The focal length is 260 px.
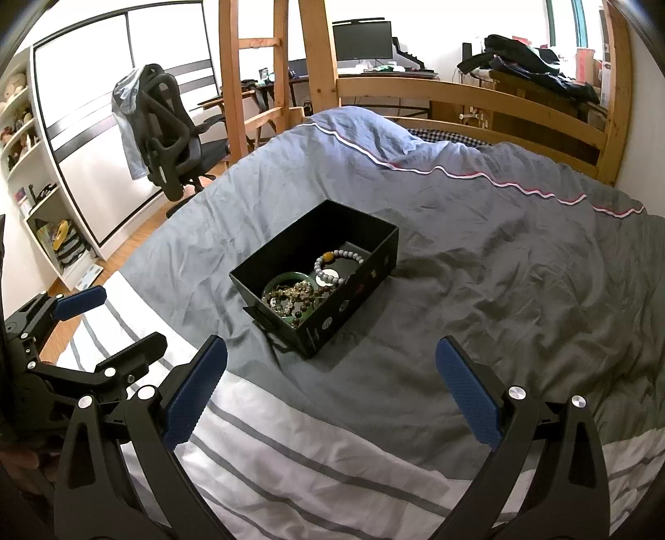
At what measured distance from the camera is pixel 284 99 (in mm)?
758

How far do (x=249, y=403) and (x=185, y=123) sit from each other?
55.72 inches

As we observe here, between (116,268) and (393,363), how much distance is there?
1937 millimetres

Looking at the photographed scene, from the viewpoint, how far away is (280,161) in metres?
0.47

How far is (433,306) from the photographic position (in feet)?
0.94

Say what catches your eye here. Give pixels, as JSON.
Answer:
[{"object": "gold-brown bead string", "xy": [291, 295]}, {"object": "grey bead bracelet", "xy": [332, 261]}]

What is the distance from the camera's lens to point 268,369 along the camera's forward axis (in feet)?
0.76

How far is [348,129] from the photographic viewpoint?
1.754ft

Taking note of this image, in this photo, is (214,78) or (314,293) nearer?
(314,293)

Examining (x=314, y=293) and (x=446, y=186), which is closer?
(x=314, y=293)

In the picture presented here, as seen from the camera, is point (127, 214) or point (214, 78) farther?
point (214, 78)

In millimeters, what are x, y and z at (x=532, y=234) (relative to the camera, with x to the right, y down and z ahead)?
(334, -57, 332)

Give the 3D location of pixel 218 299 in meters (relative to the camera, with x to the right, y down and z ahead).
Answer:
(-0.147, 0.040, 0.309)

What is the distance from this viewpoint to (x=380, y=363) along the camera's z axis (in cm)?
24.6

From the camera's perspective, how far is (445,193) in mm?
422

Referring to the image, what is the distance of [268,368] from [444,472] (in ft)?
0.65

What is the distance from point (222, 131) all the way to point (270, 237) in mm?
2495

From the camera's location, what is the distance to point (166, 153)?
1.08 m
